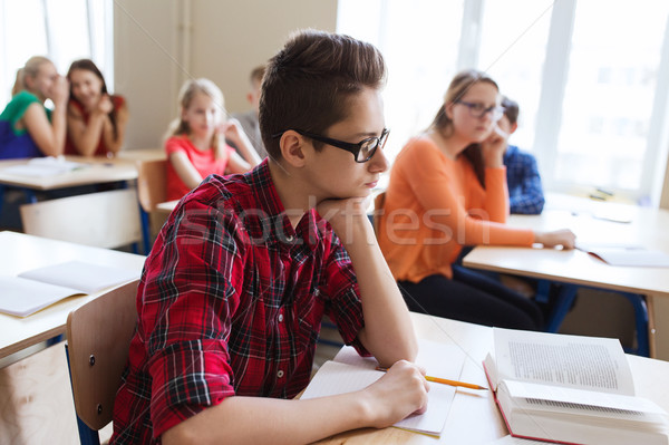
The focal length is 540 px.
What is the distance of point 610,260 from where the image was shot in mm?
1874

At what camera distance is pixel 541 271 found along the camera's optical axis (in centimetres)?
175

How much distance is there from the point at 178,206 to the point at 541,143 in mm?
2992

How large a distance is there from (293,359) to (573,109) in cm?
289

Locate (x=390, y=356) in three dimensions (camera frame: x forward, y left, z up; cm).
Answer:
(101, -11, -25)

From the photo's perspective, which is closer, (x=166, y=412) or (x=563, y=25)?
(x=166, y=412)

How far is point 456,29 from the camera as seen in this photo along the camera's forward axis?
346cm

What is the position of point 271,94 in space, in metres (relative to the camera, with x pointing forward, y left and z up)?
(0.98, 0.11, 0.23)

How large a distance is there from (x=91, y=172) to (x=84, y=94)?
3.15 ft

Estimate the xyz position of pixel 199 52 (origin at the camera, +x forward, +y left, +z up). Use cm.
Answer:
(425, 107, 133)

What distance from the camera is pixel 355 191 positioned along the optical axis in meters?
1.02

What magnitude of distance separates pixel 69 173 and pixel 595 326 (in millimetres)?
2945

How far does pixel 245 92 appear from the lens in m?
4.11

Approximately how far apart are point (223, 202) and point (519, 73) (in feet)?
9.60

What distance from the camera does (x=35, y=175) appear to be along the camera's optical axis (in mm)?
2758

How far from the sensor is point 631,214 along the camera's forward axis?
2760 millimetres

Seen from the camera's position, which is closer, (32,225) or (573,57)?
(32,225)

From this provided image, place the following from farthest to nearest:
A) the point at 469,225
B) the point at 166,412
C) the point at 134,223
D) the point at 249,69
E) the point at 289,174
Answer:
the point at 249,69
the point at 134,223
the point at 469,225
the point at 289,174
the point at 166,412

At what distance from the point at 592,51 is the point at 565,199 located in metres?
0.88

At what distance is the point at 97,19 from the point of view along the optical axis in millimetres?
4160

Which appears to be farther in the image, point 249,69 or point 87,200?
point 249,69

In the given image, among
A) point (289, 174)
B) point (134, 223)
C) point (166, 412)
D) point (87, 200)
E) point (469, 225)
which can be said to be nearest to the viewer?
point (166, 412)

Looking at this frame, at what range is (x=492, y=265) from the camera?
1791mm
